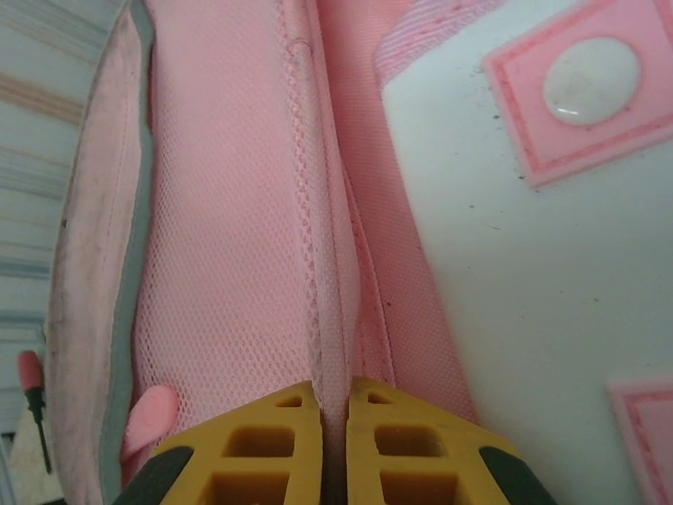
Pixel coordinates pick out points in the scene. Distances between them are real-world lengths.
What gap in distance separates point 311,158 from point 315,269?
0.027m

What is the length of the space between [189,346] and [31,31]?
56.0 cm

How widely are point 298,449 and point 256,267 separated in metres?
0.068

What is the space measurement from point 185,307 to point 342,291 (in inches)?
2.75

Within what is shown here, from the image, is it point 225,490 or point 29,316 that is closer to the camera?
point 225,490

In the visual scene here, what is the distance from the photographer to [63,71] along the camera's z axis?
52.1cm

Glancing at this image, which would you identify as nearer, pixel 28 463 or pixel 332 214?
pixel 332 214

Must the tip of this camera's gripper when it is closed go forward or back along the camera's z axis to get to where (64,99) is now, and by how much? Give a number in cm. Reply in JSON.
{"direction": "forward", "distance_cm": 43.5}

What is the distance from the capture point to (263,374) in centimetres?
11.4

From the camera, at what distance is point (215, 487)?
0.193ft

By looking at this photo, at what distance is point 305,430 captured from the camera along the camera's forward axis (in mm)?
69

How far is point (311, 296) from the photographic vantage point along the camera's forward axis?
0.088 meters

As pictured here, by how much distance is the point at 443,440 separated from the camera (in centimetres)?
6.6

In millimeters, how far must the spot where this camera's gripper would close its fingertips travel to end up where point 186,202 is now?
91

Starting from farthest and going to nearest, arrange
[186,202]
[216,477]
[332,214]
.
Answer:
1. [186,202]
2. [332,214]
3. [216,477]

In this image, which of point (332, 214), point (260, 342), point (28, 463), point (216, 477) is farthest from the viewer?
point (28, 463)

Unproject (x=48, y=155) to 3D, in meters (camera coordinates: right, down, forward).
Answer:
(-0.370, -0.123, 0.533)

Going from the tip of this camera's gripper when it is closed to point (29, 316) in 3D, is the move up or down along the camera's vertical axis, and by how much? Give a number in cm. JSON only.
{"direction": "down", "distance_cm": 5.7}

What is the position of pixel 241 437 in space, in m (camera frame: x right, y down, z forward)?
(-0.016, 0.032, 0.071)

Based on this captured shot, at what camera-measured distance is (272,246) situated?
0.402 feet

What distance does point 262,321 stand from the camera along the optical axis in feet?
0.392

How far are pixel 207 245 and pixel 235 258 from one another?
13 mm

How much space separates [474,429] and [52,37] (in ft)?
2.106

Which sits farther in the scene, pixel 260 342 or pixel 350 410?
pixel 260 342

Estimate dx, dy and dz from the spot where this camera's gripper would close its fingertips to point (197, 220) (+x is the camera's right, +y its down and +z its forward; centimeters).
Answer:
(-4.8, -4.4, 4.8)

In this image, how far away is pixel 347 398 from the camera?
81mm

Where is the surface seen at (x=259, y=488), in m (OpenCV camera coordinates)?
(-0.011, 0.035, 0.061)
